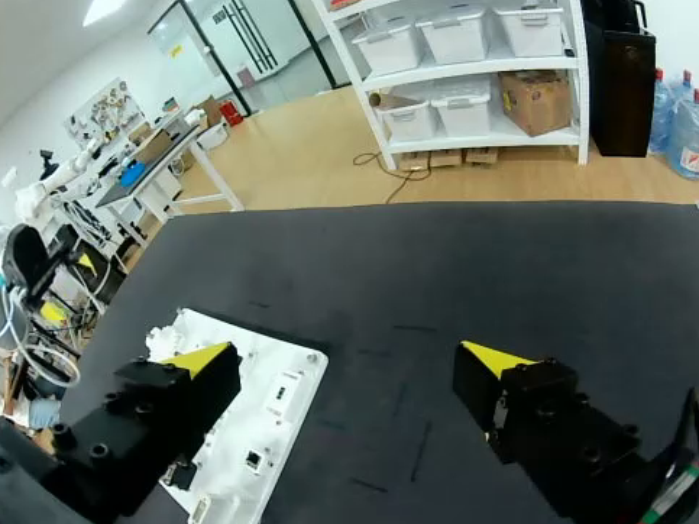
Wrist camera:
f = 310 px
estimated depth of the board at <277, 410> - 0.26 m
range the spot at <227, 446> to the board at <277, 410> - 0.09 m
depth at the spot at <174, 287> - 0.53 m
extra camera distance the spot at <269, 96> compared to the spot at <227, 446> - 2.95 m
the spot at <319, 174> camera distance - 1.93 m
straight-line distance the spot at <236, 35> to the spot at <269, 96> - 0.90 m
the spot at <282, 378>/the spot at <369, 136> farther from lens - the spot at <369, 136>
